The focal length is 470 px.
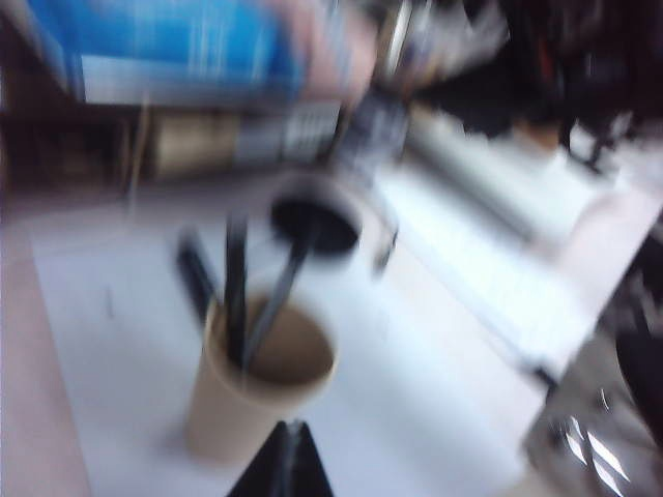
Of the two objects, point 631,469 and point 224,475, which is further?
point 631,469

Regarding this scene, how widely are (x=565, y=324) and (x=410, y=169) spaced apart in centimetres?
33.0

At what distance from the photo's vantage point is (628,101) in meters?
0.33

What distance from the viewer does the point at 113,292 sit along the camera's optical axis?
348 millimetres

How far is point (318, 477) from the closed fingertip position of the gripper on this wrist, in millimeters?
16

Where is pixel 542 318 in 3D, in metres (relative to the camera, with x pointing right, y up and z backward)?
(0.253, -0.086, -0.592)

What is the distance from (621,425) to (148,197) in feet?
6.68

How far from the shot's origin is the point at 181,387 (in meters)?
0.32

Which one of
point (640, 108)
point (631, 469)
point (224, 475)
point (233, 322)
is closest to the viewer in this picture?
point (233, 322)

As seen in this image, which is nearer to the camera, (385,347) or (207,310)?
(207,310)

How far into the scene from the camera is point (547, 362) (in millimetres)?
522

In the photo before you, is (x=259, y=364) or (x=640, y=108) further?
(x=640, y=108)

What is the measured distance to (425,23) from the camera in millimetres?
740

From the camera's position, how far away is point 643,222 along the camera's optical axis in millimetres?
1155

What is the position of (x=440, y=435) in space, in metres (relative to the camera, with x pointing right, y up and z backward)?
(0.081, -0.151, -0.382)

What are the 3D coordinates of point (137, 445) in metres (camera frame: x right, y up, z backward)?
(-0.120, -0.116, -0.279)

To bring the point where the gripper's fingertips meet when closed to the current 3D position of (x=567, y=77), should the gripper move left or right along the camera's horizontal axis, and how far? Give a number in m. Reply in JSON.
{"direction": "right", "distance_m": 0.159}

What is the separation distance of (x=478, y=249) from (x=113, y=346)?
49.0 centimetres

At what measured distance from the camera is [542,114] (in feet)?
1.07

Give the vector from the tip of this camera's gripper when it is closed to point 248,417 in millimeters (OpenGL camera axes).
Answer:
(-38, -49, -147)

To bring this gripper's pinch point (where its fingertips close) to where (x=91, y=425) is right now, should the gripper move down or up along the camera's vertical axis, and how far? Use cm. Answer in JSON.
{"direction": "down", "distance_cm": 6.5}

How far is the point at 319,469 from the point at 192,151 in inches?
14.79

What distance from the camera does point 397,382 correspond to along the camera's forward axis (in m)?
0.41

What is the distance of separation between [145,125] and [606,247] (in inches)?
33.57

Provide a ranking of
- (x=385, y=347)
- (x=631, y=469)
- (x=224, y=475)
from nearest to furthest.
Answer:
(x=224, y=475)
(x=385, y=347)
(x=631, y=469)

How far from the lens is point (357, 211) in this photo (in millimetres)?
592

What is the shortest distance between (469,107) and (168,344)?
10.59 inches
